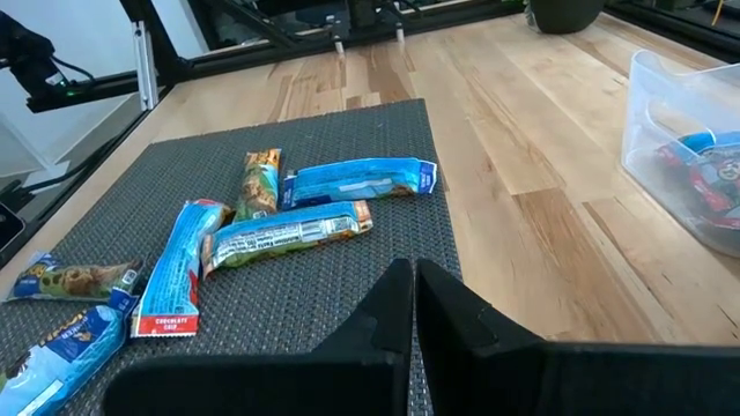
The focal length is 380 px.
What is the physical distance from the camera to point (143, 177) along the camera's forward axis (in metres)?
0.414

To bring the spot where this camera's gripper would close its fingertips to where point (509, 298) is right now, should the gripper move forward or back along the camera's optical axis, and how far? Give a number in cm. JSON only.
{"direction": "forward", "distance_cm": 10.8}

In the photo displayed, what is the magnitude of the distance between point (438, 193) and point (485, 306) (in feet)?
0.764

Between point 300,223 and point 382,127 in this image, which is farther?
point 382,127

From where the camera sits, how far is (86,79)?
2.243 feet

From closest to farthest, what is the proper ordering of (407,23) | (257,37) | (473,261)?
1. (473,261)
2. (407,23)
3. (257,37)

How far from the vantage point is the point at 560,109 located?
1.229 ft

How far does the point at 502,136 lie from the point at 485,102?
7.9 centimetres

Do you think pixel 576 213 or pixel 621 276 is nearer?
pixel 621 276

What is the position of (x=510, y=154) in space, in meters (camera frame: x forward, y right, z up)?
(0.330, 0.122, 0.048)

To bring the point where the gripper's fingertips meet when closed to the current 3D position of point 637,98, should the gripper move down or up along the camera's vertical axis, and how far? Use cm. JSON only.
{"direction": "up", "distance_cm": 9.4}

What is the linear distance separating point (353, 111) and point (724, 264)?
0.357m

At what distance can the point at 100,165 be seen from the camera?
45.6 cm

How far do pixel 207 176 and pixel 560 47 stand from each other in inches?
18.42

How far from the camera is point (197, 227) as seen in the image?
0.935 ft

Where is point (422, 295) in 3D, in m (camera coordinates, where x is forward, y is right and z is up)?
(0.086, 0.012, -0.020)

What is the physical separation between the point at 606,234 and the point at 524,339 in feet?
0.724

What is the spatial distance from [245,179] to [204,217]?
0.053 m

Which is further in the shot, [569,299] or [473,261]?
[473,261]

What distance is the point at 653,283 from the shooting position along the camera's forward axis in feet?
0.687

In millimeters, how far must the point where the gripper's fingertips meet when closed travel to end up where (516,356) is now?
65

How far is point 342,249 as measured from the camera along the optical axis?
27.2 cm

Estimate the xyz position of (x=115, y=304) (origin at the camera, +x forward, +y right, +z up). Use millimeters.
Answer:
(242, -165, -61)

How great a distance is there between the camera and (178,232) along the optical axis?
0.284m

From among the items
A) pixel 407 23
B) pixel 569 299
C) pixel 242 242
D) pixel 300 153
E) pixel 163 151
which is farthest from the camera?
pixel 407 23

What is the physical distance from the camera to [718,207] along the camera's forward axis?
0.703ft

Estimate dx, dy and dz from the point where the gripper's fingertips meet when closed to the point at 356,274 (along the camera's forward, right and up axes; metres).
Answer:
(0.142, -0.020, -0.024)
